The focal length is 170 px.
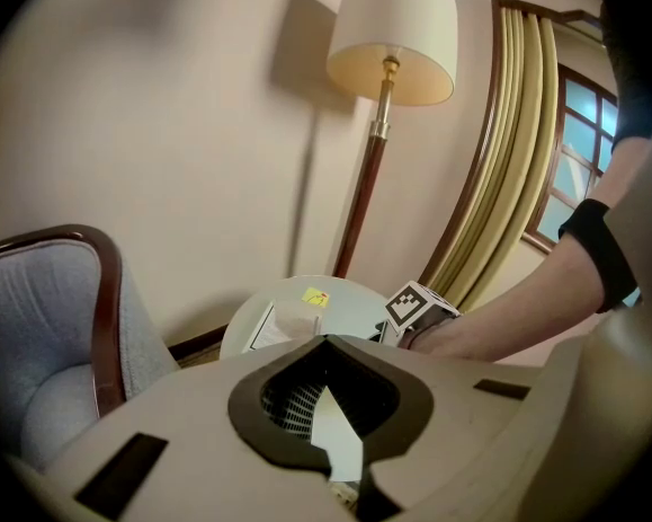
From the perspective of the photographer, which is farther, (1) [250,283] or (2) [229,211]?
(1) [250,283]

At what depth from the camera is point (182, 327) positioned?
1.894ft

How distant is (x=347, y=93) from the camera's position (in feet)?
1.831

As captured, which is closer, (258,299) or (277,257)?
(258,299)

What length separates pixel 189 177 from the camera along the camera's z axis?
373 millimetres

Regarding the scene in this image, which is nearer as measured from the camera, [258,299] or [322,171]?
[258,299]

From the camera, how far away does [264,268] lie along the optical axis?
0.796m

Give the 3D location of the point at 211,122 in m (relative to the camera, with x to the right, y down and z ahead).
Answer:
(-0.322, -0.383, 0.329)

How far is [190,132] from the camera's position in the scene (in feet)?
1.007

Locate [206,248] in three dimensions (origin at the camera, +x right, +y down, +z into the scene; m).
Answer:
(-0.422, -0.040, 0.525)

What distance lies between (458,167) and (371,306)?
703 millimetres

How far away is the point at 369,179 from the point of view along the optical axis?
54.0cm

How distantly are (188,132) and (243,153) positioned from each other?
183 mm

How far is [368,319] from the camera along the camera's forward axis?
0.448 metres

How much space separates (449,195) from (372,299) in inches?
23.20

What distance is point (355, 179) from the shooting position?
36.23 inches

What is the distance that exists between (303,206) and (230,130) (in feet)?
1.502
